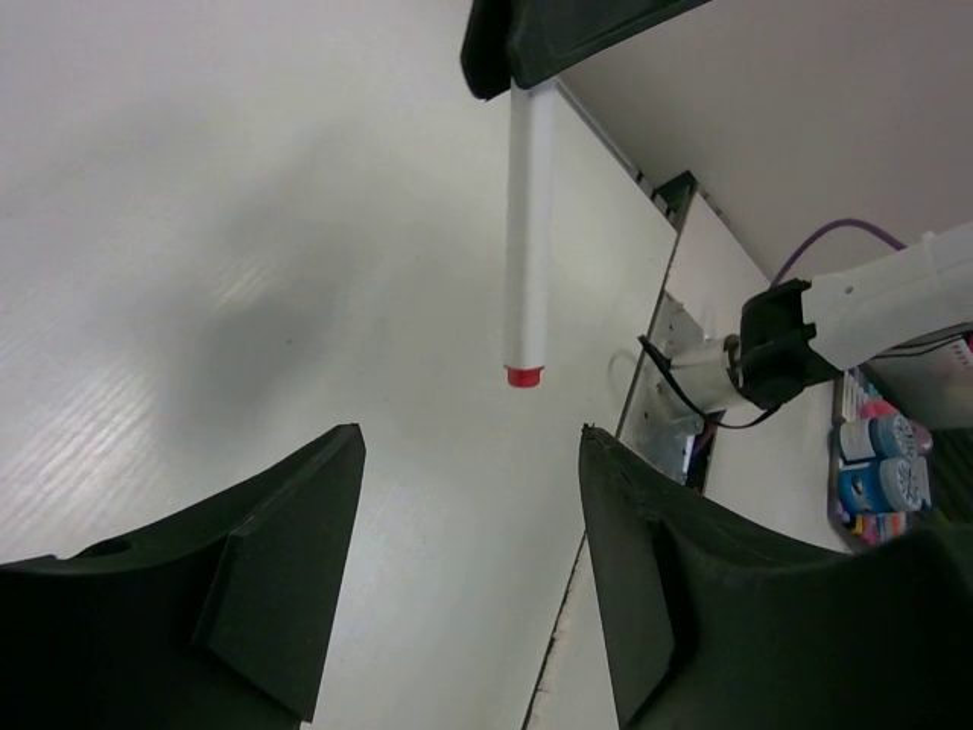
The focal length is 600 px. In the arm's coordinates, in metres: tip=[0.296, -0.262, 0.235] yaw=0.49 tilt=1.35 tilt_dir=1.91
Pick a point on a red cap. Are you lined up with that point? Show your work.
Red cap: pixel (522, 379)
Going straight down, the gripper lands at: (235, 547)
Error right in the image: about 0.027 m
Error up in the image: about 0.027 m
Image right, in the arm's axes = (cos(yaw), sin(yaw)) = (cos(0.49), sin(0.49)) = (0.882, 0.471)
Image up, in the arm's axes = (-sin(yaw), cos(yaw)) = (-0.471, 0.882)
Move = error right * image right + error up * image up = 0.027 * (0.882, 0.471) + 0.027 * (-0.471, 0.882) = (0.011, 0.037) m
New position = tip + move = (0.296, -0.262) + (0.011, 0.037) = (0.307, -0.225) m
Length of the move = sqrt(0.011^2 + 0.037^2) = 0.039 m
Lined up (within 0.02 m)? 0.039 >= 0.02, so no
